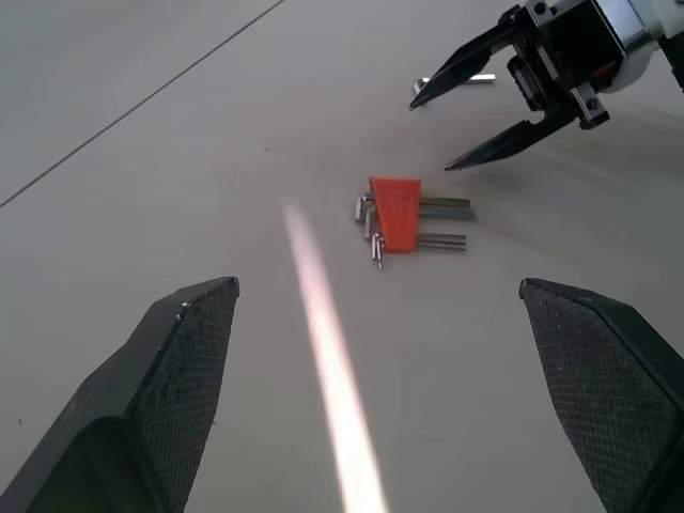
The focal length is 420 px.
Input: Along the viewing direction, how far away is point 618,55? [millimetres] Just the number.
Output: 214
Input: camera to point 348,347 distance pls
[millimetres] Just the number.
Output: 194
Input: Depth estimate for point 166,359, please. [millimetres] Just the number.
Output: 64
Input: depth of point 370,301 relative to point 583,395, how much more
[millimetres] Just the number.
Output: 131
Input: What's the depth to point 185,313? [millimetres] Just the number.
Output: 72
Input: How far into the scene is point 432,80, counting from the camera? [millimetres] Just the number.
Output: 263
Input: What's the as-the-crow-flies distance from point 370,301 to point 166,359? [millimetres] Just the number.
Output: 150
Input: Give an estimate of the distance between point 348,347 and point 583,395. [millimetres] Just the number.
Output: 124
